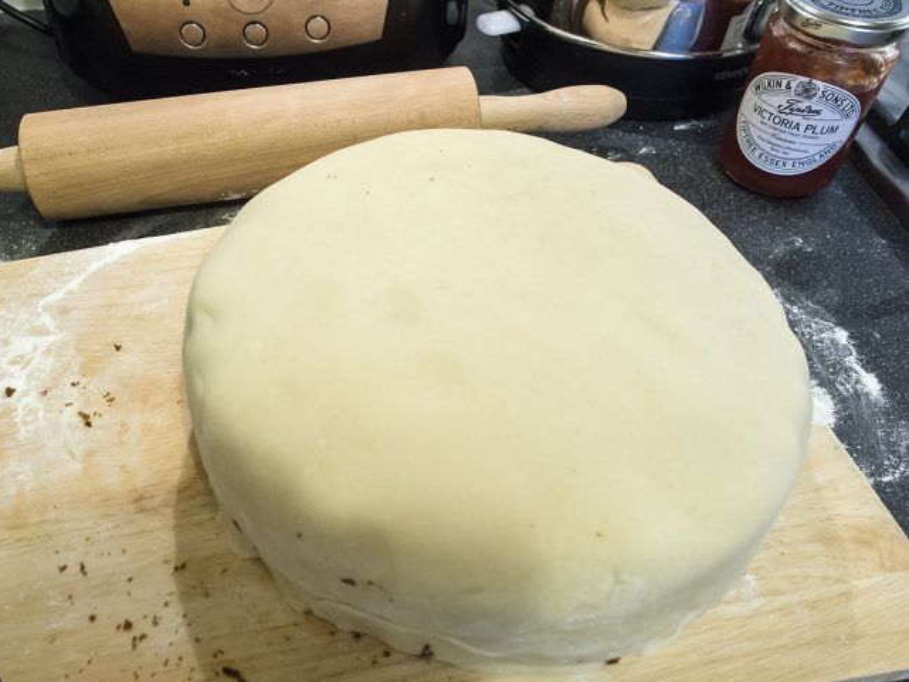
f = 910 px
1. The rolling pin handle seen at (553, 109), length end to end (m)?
0.075
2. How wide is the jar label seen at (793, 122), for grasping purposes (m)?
0.061
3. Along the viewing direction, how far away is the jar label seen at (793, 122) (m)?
0.443
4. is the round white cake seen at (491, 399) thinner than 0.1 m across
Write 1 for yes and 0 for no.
0
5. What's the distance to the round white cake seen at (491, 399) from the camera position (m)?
0.285
